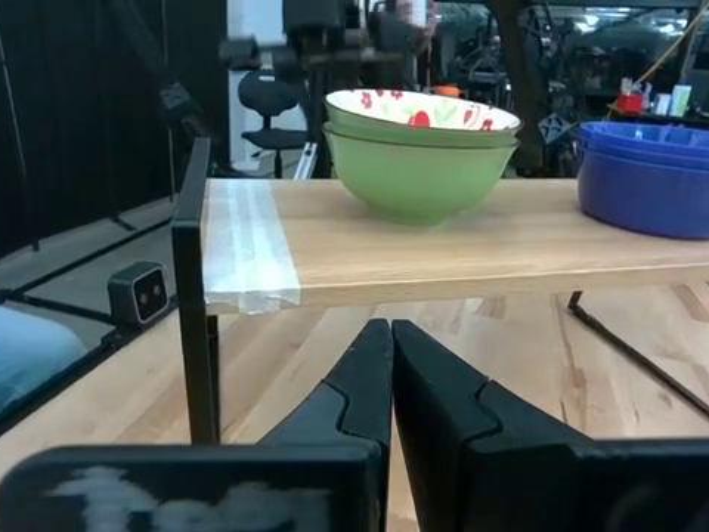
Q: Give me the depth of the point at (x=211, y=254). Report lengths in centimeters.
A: 23.9cm
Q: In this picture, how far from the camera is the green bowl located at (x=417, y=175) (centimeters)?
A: 26.1cm
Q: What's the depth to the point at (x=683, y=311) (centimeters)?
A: 53.4cm
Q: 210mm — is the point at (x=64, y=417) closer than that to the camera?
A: No
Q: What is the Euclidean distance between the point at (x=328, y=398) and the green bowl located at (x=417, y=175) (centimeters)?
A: 20.7cm
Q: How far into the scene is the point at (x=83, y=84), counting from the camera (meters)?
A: 2.464m
